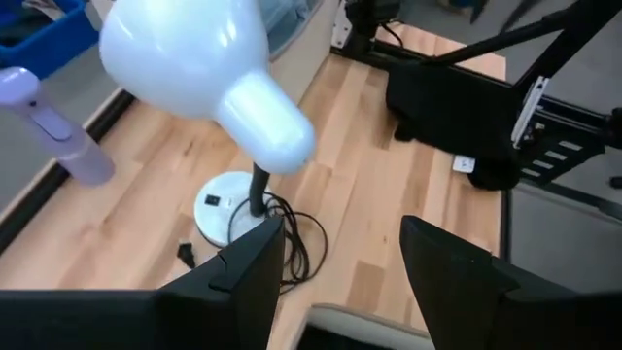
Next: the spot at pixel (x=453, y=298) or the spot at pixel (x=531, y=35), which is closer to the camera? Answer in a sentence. That's the spot at pixel (x=453, y=298).
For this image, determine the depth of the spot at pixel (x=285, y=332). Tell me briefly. About 0.447 m from the camera.
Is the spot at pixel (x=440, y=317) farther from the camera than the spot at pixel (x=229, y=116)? Nope.
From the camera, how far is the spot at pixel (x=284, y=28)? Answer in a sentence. Its depth is about 0.515 m.
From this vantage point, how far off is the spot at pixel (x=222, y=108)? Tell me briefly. 0.238 m or so.
